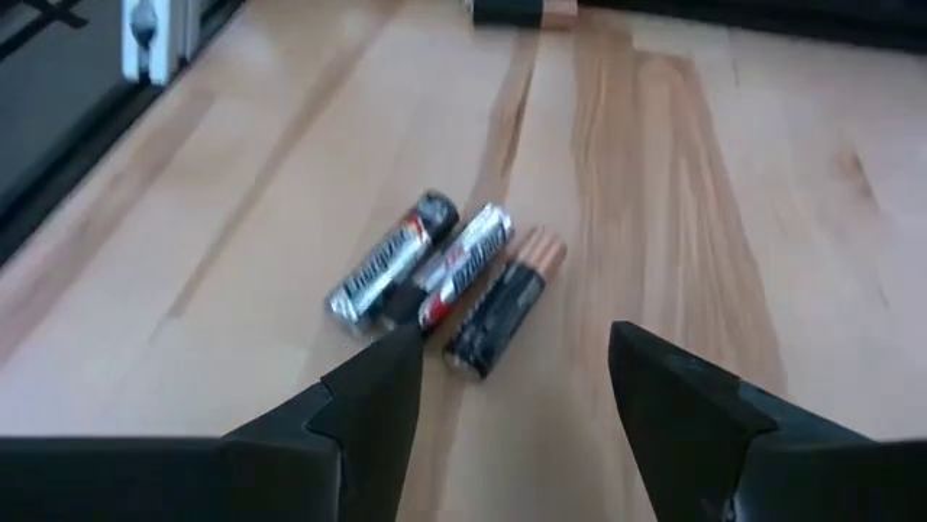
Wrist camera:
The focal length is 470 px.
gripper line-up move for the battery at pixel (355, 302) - 4.0 cm to the left and 0.3 cm up
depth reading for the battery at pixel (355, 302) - 12.4 cm
